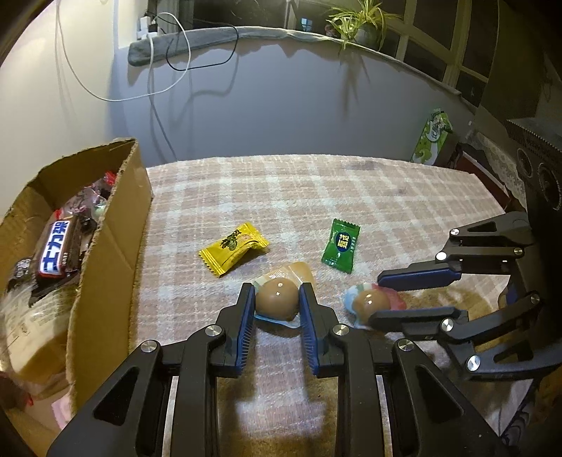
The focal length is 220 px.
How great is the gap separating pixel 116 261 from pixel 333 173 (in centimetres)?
23.0

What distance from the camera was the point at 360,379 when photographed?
0.052 metres

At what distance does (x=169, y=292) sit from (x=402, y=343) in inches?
5.47

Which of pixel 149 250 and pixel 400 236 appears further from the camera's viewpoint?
pixel 400 236

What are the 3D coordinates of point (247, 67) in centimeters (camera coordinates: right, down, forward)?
(-8.0, -45.2, 46.1)

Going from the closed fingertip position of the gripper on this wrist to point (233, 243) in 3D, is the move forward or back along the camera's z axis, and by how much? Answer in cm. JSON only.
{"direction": "forward", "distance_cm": 2.2}

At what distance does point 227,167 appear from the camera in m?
0.226

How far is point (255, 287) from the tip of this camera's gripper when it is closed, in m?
0.013

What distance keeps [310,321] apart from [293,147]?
0.694m

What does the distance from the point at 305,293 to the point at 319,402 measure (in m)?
0.068

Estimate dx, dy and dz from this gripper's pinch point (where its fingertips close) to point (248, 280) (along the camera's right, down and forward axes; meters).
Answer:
(-0.019, -0.002, 0.014)

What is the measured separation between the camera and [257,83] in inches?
19.89

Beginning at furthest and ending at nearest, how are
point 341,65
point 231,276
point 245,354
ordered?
point 341,65 → point 231,276 → point 245,354

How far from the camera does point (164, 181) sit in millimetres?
205

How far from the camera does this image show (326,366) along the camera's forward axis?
65mm

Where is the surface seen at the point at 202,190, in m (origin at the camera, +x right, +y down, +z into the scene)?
(-0.073, -0.042, 0.200)

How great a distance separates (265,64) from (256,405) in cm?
67.4

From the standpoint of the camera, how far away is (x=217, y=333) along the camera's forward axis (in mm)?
76

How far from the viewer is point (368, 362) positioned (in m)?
0.058

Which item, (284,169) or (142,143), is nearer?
(284,169)

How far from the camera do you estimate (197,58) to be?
401 millimetres

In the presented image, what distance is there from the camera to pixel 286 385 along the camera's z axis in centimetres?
10.1

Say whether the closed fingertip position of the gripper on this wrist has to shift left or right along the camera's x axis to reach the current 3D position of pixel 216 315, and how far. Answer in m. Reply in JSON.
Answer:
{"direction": "left", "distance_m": 0.038}

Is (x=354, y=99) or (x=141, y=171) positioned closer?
(x=141, y=171)

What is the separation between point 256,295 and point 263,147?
636mm

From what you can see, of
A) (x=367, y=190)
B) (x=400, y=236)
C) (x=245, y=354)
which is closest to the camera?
(x=245, y=354)

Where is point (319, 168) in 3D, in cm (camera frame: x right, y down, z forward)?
(4.9, -7.5, 24.2)
